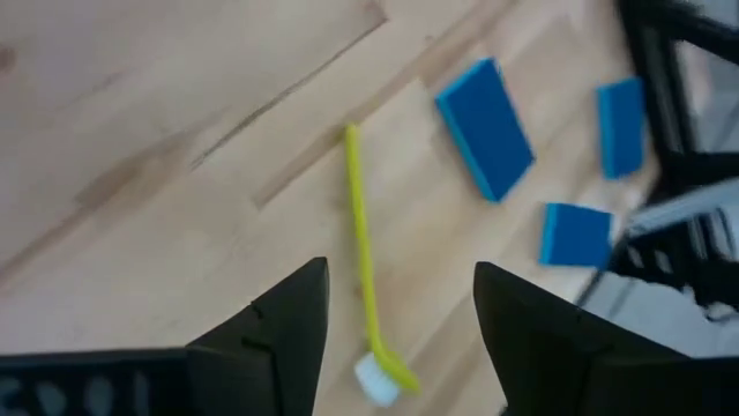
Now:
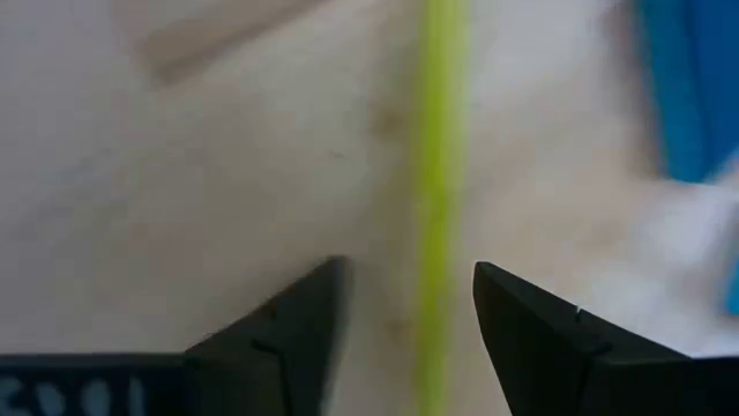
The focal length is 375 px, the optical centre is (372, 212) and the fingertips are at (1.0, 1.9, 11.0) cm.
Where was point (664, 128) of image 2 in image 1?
[474, 177]
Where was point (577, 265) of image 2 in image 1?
[446, 248]
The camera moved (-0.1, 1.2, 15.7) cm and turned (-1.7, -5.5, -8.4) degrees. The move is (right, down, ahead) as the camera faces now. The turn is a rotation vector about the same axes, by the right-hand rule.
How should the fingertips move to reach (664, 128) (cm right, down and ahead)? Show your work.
Match in image 1: (474, 177)
Lens distortion: small
Corrected for the turn = (474, 177) rotated by (1.7, 5.5, 8.4) degrees = (519, 183)
Parallax in x = 519 − 664 = -145 px
Pixels from centre = 519 − 372 = 147 px
Depth = (focal length × move right − pixels from centre × move ahead) / parallax = (375 × (-0.1) − 147 × 15.7) / (-145) = (-37.5 − 2307.9) / (-145) = -2345.4 / (-145) = 16.2 cm
Right of the camera ≈ 12.8 cm
Down from the camera ≈ -3.6 cm
From the fingertips = (right, down, depth) − fingertips = (12.8, -3.6, 16.2) − (1.0, 1.9, 11.0) = (11.8, -5.5, 5.2) cm
Between the fingers? no
